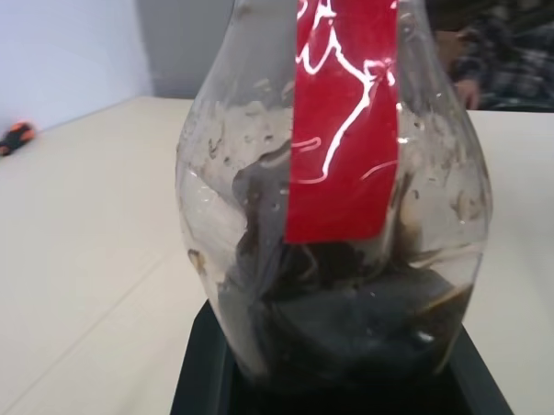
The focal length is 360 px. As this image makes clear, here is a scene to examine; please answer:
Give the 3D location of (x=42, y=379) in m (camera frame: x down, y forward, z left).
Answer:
(0.090, 0.188, 0.123)

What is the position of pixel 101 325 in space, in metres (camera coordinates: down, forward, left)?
(0.072, 0.218, 0.106)

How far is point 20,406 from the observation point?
176mm

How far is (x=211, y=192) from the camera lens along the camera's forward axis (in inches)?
4.01

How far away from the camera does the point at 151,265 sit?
0.265 m

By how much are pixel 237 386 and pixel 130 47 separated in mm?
848

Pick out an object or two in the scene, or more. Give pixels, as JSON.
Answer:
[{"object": "drink", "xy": [356, 315]}, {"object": "red label strip", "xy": [343, 111]}]

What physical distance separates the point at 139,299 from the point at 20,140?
46.7cm

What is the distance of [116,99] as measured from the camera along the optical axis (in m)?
0.752

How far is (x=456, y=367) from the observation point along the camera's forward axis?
66 millimetres

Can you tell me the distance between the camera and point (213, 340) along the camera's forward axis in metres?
0.067

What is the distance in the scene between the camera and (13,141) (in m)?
0.539

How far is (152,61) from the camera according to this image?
79.2cm
